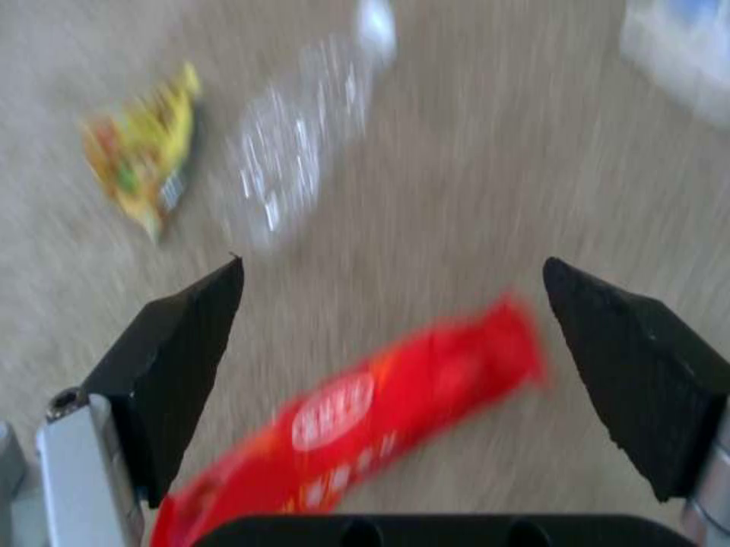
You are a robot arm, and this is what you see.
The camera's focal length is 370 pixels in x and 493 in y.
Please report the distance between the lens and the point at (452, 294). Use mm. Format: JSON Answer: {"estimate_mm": 218}
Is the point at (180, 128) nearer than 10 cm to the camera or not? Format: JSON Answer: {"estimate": false}
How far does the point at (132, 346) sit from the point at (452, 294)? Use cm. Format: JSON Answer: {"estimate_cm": 17.3}
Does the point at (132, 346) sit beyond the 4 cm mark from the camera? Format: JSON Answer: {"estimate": true}
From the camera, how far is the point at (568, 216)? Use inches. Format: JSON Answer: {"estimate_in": 8.7}
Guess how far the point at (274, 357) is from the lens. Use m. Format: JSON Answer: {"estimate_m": 0.224}
